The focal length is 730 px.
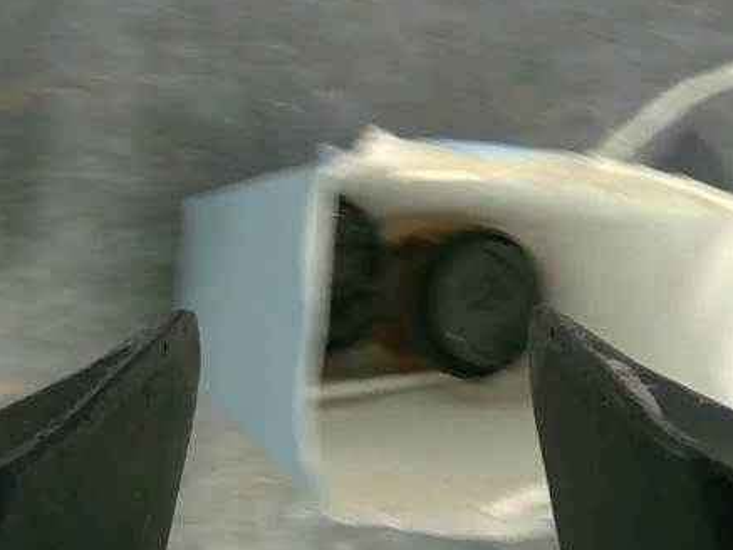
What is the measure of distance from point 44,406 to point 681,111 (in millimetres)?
657

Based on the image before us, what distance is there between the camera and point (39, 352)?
42.4 centimetres

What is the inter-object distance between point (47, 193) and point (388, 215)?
7.93 inches

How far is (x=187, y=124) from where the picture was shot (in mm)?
459

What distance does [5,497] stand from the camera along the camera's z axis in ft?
0.234

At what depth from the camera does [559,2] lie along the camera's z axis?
0.585 metres

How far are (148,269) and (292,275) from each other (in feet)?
0.784

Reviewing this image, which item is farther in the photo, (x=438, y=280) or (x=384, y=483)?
(x=438, y=280)

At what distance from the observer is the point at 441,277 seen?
1.328 feet

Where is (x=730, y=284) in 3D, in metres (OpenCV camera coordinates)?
(0.172, 0.004, 0.341)

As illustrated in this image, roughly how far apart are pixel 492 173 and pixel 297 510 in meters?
0.313

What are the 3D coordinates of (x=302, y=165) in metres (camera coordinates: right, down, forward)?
(-0.043, -0.075, 0.491)

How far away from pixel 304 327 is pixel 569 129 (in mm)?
429

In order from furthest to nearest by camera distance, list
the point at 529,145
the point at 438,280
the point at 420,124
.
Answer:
the point at 529,145 > the point at 420,124 > the point at 438,280

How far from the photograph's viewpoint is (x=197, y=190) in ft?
1.515

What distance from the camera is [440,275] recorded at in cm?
40.5

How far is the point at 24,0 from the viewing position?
0.419 meters

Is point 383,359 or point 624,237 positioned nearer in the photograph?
point 624,237

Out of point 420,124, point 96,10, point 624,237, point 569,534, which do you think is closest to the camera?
point 569,534

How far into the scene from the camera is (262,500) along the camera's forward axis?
0.480 m

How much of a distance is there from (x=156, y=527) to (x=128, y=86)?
377 millimetres

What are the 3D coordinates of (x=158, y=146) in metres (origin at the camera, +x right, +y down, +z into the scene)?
(-0.130, -0.081, 0.452)

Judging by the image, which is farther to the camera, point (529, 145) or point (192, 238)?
point (529, 145)
